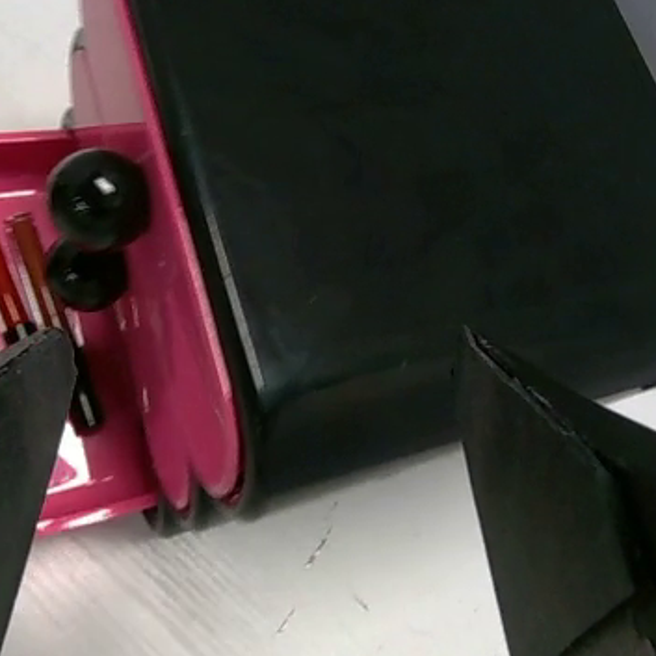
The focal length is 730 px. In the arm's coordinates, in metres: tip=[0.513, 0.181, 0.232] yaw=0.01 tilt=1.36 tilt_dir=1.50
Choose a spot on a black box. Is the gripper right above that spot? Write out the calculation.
Black box: at (422, 166)
Going straight down, the gripper lands at: (208, 400)
Gap right in the picture ≈ 0.058 m
Gap up in the picture ≈ 0.073 m
Picture right, in the arm's axes = (cos(yaw), sin(yaw)) = (cos(0.01), sin(0.01)) = (1.000, 0.010)
Picture up, in the arm's axes = (-sin(yaw), cos(yaw)) = (-0.010, 1.000)
Move = gap right * picture right + gap up * picture up = 0.058 * (1.000, 0.010) + 0.073 * (-0.010, 1.000) = (0.057, 0.074) m
Goal = tip + move = (0.513, 0.181) + (0.057, 0.074) = (0.570, 0.255) m
Distance to move = sqrt(0.057^2 + 0.074^2) = 0.093 m
Lined up (within 0.02 m)? 0.093 >= 0.02, so no
